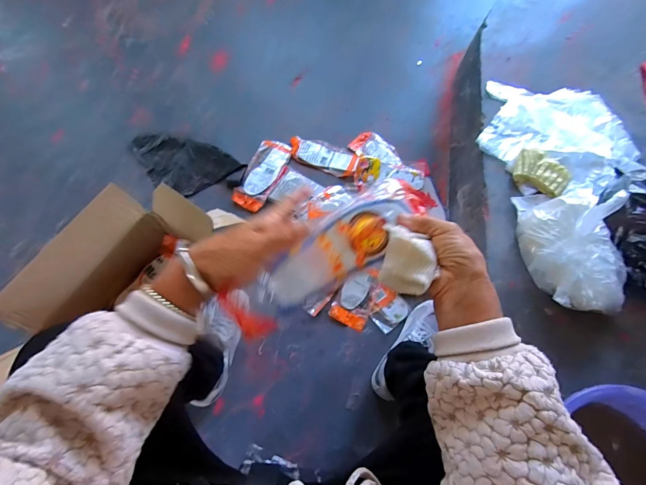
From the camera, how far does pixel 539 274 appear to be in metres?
0.60

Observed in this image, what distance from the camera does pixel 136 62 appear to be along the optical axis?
99.0 cm

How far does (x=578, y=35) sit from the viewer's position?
0.89 meters

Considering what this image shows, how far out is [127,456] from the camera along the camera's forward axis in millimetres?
243

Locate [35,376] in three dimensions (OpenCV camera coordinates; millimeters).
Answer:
(-206, 96, 228)

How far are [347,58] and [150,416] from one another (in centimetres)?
109.0

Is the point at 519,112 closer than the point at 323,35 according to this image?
Yes

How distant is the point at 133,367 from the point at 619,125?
3.529 ft

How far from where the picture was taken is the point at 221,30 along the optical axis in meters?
1.04

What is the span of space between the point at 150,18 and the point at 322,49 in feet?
2.00

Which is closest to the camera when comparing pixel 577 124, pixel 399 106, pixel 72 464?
pixel 72 464

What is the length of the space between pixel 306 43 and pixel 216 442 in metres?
1.13

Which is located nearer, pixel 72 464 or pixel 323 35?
pixel 72 464

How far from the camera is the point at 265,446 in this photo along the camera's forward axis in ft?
2.19

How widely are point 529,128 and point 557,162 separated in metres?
0.10

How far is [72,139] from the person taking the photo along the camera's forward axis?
34.60 inches

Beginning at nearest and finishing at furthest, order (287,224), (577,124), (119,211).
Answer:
(287,224) → (119,211) → (577,124)

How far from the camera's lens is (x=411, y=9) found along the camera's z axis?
1143 millimetres

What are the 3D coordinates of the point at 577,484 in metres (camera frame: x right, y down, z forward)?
(0.187, 0.178, 0.234)

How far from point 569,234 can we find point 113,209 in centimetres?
80.5

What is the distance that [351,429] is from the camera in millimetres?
684

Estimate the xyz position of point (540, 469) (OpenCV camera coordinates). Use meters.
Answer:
(0.159, 0.166, 0.233)

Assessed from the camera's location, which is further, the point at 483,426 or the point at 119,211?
the point at 119,211
